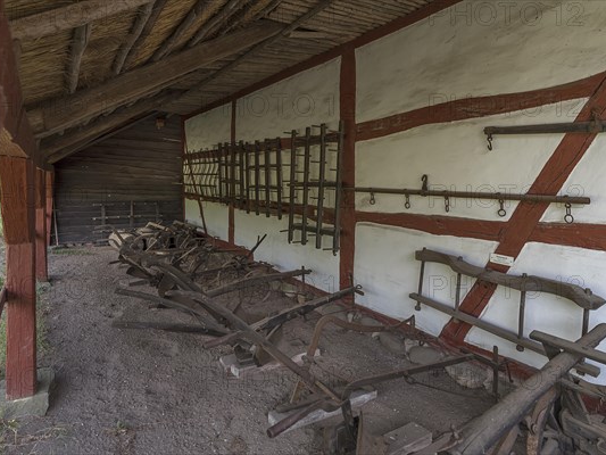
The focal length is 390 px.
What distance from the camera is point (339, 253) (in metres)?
4.28

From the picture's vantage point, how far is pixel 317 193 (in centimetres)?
449

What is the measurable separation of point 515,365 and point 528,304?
44cm

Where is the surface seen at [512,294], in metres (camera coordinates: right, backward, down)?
(1.44, -2.64, 0.46)

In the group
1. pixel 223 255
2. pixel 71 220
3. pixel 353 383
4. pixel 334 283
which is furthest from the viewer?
pixel 71 220

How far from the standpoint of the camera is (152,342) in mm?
3567

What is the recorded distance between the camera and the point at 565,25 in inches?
90.8

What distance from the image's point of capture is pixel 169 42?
2.52 metres

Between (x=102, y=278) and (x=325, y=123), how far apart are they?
3.97 meters

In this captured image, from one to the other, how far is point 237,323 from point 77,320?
2.52 metres

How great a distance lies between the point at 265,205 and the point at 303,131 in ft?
4.08

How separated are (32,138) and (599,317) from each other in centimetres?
350

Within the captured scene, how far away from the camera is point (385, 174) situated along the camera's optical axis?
3593 millimetres

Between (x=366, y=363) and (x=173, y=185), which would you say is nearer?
(x=366, y=363)

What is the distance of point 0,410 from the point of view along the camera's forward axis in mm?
2427

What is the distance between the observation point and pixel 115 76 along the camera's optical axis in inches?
104

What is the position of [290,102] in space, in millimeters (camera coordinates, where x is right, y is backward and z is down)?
(-157, -4935, -1580)

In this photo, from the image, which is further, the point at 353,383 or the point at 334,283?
the point at 334,283

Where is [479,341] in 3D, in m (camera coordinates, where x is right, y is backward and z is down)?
(1.32, -2.89, 0.86)

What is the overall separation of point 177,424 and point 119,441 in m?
0.32

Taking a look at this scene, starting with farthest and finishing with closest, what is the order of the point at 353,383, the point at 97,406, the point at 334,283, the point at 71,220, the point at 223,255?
the point at 71,220 → the point at 223,255 → the point at 334,283 → the point at 97,406 → the point at 353,383

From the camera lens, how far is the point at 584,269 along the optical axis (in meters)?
2.26

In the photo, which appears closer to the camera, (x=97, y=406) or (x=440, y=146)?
(x=97, y=406)
